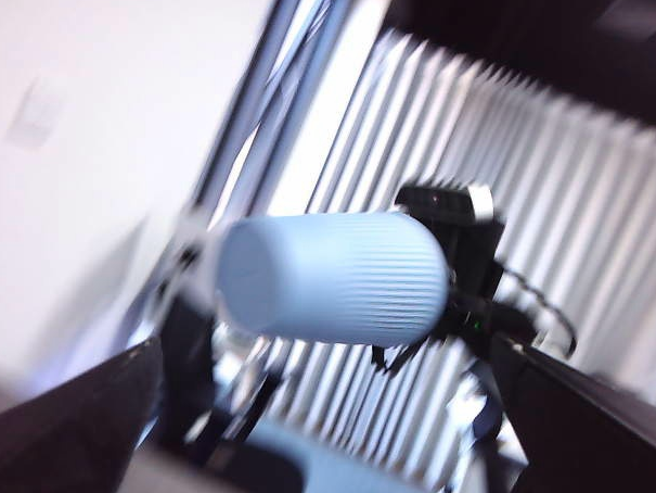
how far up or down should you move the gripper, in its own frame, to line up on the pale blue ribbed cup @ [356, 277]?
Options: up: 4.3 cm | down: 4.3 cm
down: 4.3 cm
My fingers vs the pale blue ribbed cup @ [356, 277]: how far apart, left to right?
right: 1.7 cm
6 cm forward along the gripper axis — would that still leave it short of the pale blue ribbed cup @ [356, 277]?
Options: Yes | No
Yes
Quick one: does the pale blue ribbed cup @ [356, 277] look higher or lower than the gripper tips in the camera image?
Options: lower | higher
higher
